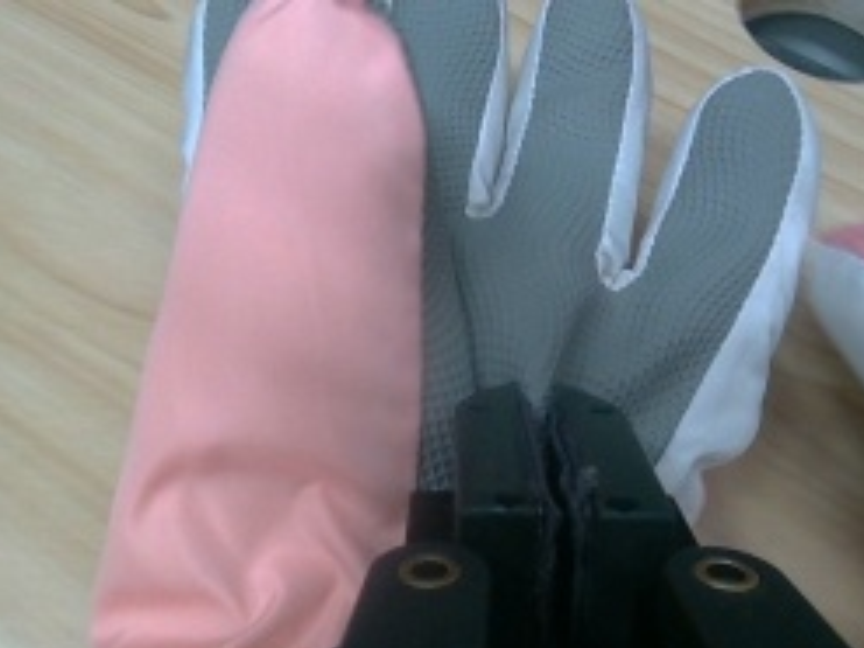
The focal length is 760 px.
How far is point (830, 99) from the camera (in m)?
0.184
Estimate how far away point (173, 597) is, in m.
0.098
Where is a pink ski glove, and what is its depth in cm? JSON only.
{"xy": [271, 467], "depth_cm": 10.2}
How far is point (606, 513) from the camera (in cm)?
7.6
